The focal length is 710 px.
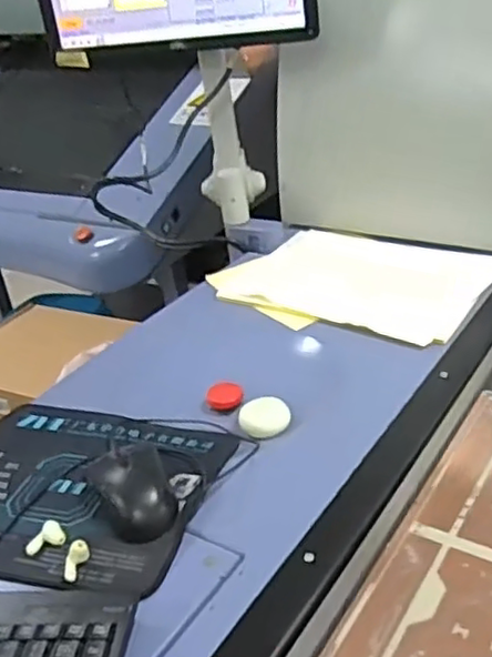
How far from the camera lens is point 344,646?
0.463m

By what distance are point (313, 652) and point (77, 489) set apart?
0.265 metres

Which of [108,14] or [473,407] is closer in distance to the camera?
[473,407]

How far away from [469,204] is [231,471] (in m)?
0.556

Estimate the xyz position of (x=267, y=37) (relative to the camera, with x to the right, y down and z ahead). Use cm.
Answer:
(2.9, -38.4, 93.2)

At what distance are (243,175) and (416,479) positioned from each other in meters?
0.607

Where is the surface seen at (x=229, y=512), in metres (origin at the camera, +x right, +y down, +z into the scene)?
(-0.012, 0.150, 0.580)

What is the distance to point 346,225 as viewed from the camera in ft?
3.520

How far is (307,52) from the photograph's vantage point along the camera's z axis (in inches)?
39.86

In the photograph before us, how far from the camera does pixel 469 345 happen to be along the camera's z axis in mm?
758

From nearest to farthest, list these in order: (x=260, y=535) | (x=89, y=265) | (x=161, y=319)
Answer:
1. (x=260, y=535)
2. (x=161, y=319)
3. (x=89, y=265)

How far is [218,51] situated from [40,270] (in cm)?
81.1

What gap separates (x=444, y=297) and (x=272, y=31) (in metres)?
0.410

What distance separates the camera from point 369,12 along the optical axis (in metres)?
0.961

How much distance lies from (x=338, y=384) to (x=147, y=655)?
349mm

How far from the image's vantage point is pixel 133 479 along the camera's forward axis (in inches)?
23.14

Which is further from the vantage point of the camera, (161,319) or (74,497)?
(161,319)

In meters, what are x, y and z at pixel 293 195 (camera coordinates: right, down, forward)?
(0.074, -0.205, 1.090)

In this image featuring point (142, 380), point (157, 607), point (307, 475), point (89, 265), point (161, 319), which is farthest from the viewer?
point (89, 265)

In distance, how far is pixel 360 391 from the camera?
0.719 metres

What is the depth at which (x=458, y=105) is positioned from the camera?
943 mm

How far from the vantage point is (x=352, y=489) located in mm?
588

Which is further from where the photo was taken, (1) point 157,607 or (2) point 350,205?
(2) point 350,205
